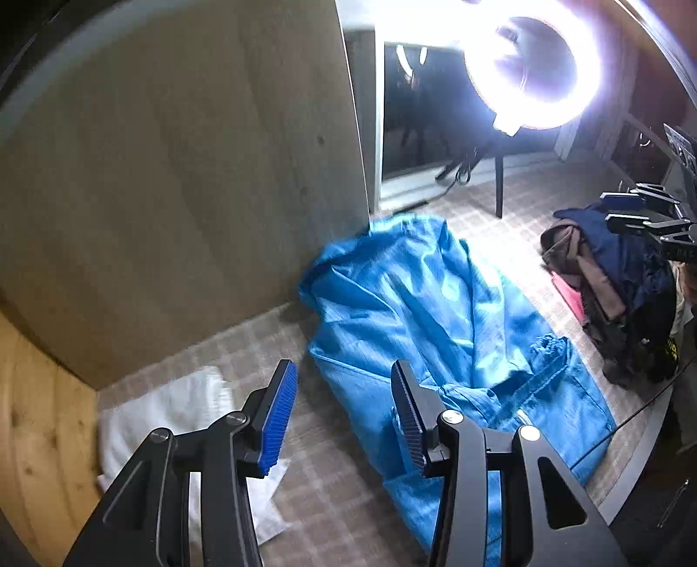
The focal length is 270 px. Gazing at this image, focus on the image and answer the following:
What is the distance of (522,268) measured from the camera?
14.95 inches

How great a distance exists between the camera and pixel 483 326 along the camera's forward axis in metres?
0.33

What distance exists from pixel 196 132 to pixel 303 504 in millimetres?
409

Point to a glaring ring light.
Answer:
[531,65]

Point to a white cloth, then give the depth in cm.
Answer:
[174, 414], 25.2 cm

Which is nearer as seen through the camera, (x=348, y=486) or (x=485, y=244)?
(x=348, y=486)

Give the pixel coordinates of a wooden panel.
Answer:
(174,174)

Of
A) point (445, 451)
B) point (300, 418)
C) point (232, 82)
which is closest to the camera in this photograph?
point (445, 451)

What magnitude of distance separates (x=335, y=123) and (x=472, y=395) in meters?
0.33

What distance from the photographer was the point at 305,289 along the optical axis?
1.202 feet

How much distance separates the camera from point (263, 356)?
318mm

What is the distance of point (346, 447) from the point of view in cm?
25.7

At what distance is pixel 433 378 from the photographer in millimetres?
300

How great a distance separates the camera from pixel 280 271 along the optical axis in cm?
37.0

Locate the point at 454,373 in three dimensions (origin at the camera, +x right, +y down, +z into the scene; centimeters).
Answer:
(13.5, 9.9, 30.5)

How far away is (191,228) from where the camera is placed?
27.5cm

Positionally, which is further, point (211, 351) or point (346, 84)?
point (211, 351)

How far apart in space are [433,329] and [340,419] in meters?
0.16

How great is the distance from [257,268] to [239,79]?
0.804 ft

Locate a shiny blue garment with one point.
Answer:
[435, 314]

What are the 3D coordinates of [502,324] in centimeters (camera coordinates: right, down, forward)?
(21.9, 4.3, 32.8)
